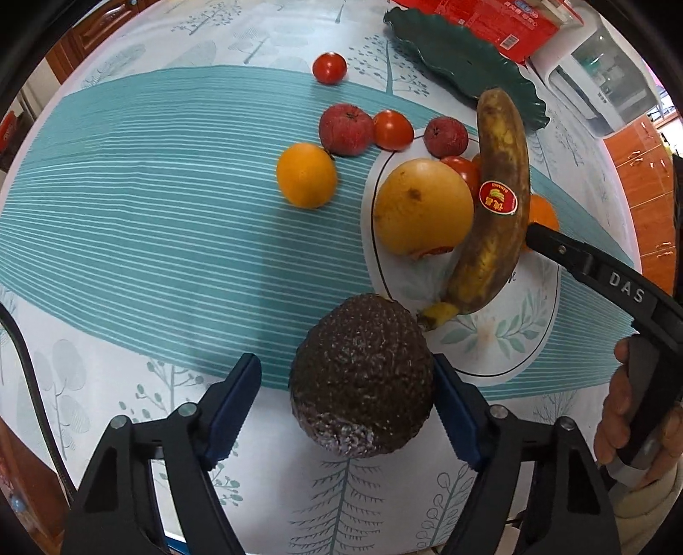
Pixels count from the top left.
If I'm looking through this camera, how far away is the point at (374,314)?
0.098 m

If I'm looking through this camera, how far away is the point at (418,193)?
0.108 m

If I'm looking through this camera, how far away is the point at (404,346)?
0.091 m

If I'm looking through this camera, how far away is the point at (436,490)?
0.136 m

